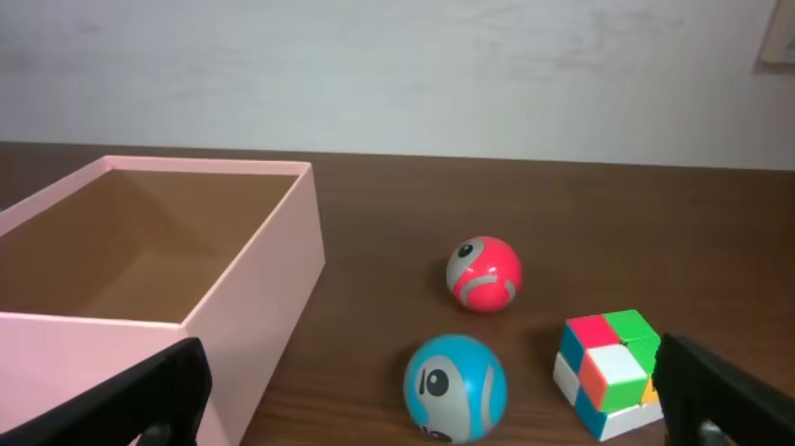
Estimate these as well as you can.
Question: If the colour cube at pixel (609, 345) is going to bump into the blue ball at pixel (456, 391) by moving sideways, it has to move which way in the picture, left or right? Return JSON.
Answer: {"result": "left"}

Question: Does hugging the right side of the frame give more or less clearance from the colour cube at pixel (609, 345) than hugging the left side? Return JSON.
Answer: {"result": "less"}

